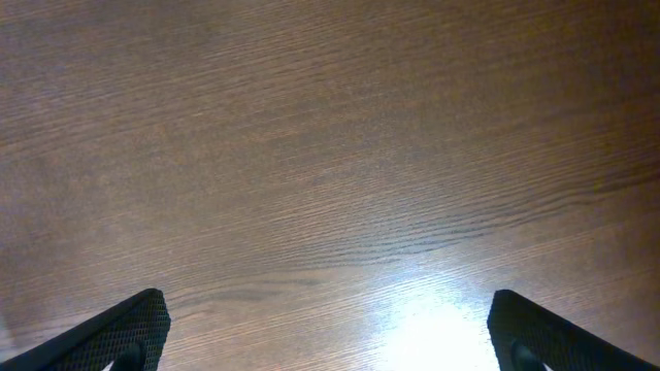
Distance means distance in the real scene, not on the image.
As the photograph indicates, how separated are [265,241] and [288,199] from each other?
42 millimetres

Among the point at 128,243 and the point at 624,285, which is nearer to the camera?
the point at 128,243

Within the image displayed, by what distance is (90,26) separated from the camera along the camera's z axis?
268 mm

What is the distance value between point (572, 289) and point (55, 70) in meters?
0.501

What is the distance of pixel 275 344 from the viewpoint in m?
0.302

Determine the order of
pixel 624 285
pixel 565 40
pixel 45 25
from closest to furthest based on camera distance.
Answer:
pixel 45 25 → pixel 565 40 → pixel 624 285

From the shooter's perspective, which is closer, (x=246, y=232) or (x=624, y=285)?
(x=246, y=232)

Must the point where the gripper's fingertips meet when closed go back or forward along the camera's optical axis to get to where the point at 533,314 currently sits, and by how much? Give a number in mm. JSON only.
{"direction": "back", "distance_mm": 19}

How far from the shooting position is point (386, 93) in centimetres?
29.1

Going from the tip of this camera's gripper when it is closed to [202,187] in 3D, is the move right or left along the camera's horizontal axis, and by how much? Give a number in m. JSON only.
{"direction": "left", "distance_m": 0.106}

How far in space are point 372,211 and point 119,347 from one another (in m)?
0.242

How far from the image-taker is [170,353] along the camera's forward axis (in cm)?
29.6

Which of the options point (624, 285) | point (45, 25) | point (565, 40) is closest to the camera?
point (45, 25)

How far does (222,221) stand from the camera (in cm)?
28.9

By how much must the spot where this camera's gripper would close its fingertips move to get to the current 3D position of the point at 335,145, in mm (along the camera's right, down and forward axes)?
(8, -68, 197)

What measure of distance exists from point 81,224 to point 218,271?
0.395 ft

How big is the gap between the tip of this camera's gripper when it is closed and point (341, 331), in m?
0.234

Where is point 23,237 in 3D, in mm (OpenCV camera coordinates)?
(-255, 45, 278)

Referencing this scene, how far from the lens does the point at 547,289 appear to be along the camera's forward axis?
0.319 m

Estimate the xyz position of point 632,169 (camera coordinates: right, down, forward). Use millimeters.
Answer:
(290, -14, 315)

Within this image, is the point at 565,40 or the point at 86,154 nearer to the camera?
the point at 86,154

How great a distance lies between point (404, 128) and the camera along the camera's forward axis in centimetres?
29.5

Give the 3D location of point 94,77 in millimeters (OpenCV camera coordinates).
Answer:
(-191, -87, 272)

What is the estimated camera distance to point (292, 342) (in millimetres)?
303

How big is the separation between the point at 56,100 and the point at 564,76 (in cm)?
44.0

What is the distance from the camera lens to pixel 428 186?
0.987ft

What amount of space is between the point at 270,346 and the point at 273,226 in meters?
0.111
